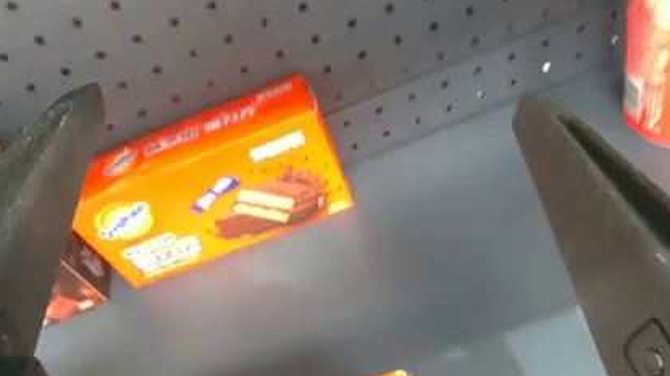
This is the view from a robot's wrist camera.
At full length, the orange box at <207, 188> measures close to 17.1 centimetres.
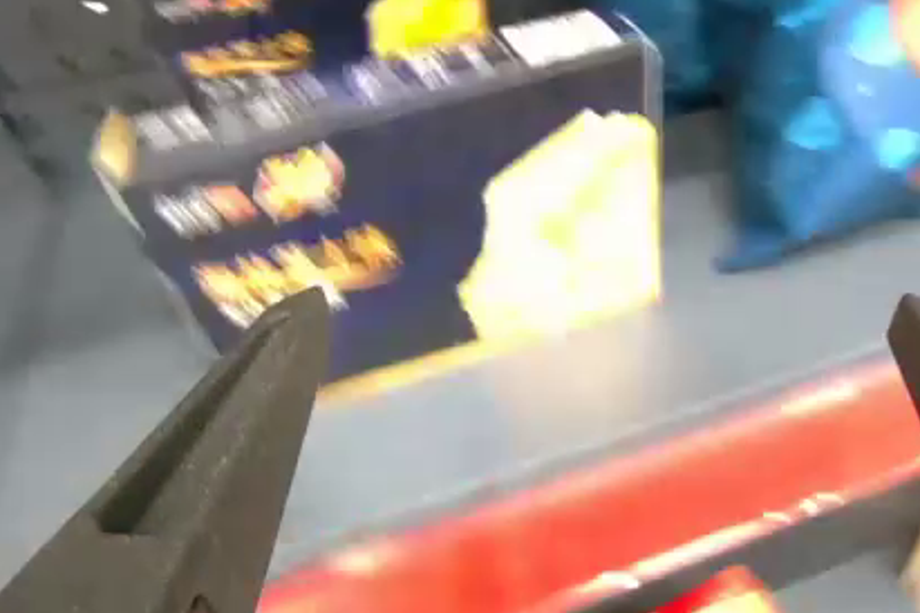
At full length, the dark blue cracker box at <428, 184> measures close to 16.3 centimetres.
